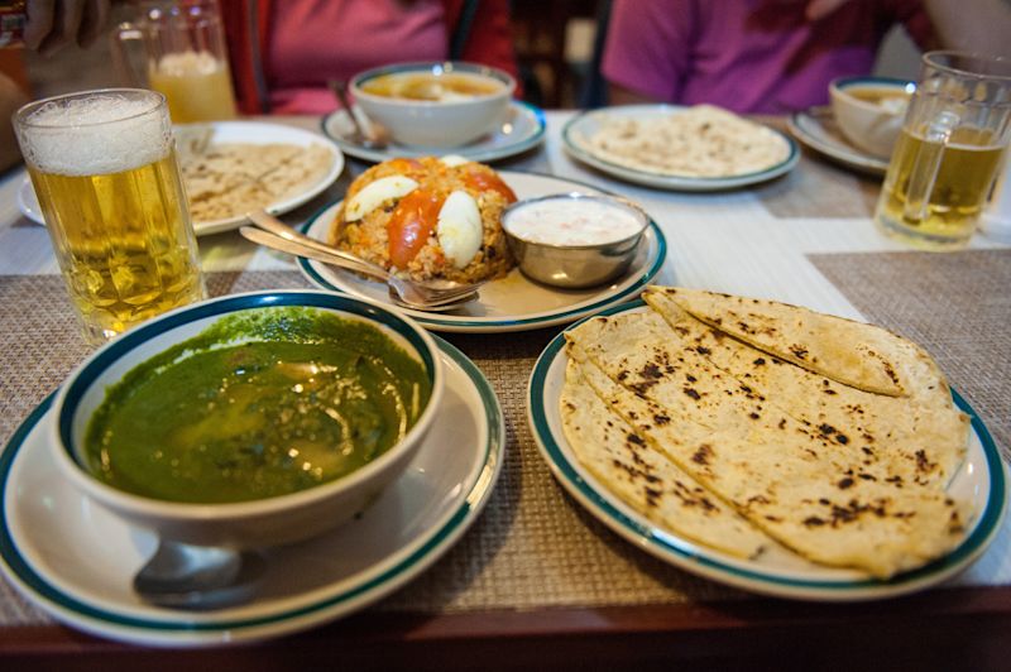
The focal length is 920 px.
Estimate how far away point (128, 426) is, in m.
0.41
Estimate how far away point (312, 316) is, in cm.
46.2
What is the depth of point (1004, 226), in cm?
71.0
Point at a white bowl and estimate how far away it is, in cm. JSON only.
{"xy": [259, 510], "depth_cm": 33.9}
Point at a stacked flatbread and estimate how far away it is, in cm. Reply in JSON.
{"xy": [770, 428], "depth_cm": 45.5}
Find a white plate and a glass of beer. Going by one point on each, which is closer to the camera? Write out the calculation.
White plate: at (508, 289), depth ≈ 60.3 cm
Glass of beer: at (113, 205), depth ≈ 51.7 cm
Comparison: 51.7 < 60.3
Answer: glass of beer
